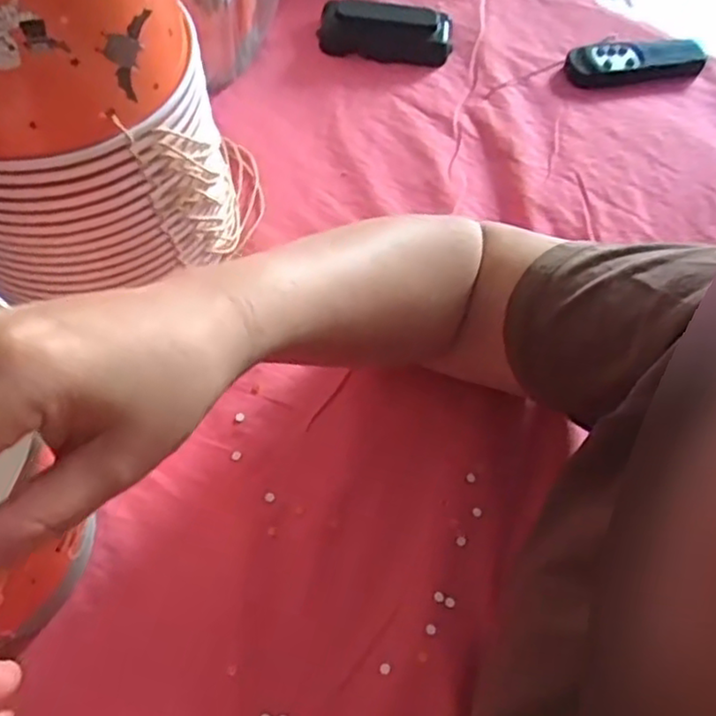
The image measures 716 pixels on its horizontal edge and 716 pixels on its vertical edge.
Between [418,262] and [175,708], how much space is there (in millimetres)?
248

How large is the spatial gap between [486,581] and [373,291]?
0.548 feet

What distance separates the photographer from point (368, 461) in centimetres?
39.7

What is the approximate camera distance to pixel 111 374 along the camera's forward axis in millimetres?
196

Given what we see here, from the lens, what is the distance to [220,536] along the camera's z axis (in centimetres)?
37.3

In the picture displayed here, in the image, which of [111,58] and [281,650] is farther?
[281,650]

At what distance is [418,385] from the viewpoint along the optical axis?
1.368ft

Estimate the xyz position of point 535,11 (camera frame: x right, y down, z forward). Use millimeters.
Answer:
(159, -310, 629)

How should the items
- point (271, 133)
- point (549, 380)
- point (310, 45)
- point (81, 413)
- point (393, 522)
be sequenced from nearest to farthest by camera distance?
point (81, 413)
point (549, 380)
point (393, 522)
point (271, 133)
point (310, 45)

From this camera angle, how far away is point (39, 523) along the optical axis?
196mm

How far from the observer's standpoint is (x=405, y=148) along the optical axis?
1.736 feet

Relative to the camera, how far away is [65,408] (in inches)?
7.46

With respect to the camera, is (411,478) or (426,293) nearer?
(426,293)

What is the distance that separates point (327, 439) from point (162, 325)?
0.638 feet

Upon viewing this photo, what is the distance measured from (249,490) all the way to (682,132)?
1.444ft

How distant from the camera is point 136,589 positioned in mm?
358

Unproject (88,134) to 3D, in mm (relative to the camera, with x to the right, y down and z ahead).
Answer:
(-122, -101, 315)

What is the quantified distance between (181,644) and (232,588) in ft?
0.120

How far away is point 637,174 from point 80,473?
46.0cm

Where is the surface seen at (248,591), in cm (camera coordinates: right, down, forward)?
(-5.7, 12.3, 35.7)

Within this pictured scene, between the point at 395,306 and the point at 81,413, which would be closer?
the point at 81,413

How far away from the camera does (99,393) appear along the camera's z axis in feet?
0.638

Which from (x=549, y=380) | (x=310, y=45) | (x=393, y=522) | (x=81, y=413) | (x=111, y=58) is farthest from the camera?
(x=310, y=45)
